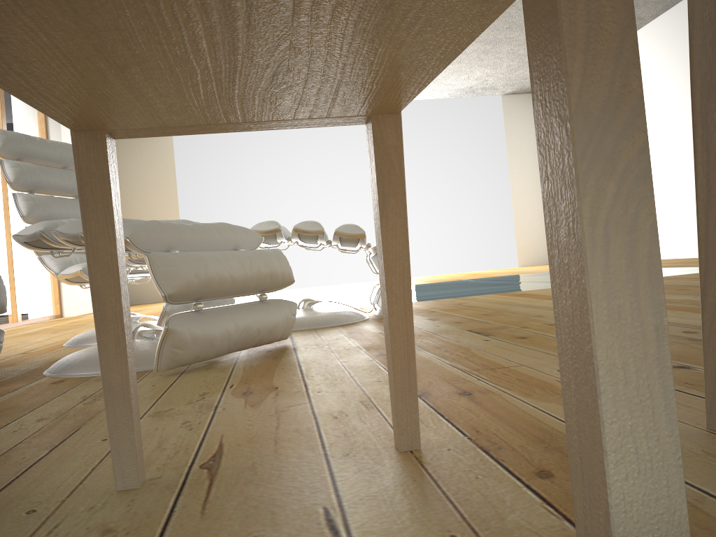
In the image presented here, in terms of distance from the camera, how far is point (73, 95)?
1.72 ft

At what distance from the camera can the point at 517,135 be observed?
346 inches

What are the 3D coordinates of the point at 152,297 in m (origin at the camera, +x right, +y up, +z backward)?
(-2.67, -0.62, -8.03)

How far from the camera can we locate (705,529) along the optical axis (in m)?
0.47

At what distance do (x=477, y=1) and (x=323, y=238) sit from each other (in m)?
2.00

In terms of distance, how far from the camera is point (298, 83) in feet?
1.81

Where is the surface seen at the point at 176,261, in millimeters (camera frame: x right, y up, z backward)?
(-443, -29, -1514)

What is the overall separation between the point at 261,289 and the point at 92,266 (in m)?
1.17

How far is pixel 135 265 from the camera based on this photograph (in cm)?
252

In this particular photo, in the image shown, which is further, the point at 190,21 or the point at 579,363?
the point at 190,21

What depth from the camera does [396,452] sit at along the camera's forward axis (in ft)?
2.39

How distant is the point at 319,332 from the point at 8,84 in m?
1.78

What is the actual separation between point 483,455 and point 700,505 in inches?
9.0

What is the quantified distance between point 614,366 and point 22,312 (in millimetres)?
5543

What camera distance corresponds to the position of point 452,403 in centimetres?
94

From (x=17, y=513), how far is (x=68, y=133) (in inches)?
245

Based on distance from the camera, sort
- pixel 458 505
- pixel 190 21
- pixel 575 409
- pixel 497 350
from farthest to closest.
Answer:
pixel 497 350 → pixel 458 505 → pixel 190 21 → pixel 575 409

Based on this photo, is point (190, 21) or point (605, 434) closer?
point (605, 434)

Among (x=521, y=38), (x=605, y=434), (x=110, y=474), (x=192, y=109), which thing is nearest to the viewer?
(x=605, y=434)

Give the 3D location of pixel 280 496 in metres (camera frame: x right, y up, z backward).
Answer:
(-0.08, -0.25, -0.62)

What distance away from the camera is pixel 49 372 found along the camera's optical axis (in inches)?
67.6

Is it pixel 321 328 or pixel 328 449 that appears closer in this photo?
pixel 328 449

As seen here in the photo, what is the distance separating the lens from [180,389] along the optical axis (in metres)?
1.30
